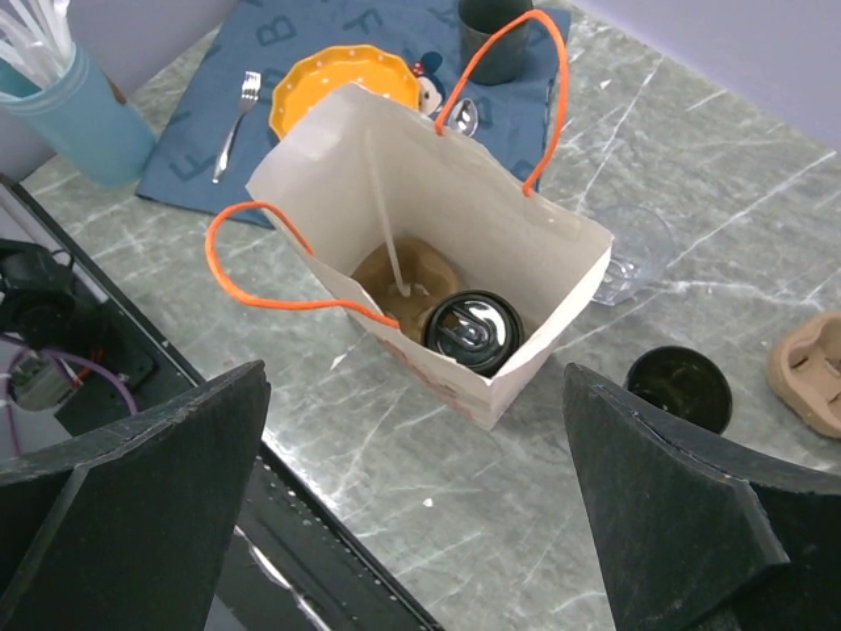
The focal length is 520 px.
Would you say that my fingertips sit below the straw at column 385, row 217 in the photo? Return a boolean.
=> True.
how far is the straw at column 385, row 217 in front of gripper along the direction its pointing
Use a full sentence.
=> Along the gripper's pointing direction, the straw at column 385, row 217 lies ahead of the fingertips by 30.6 cm.
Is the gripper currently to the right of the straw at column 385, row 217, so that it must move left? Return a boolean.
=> true
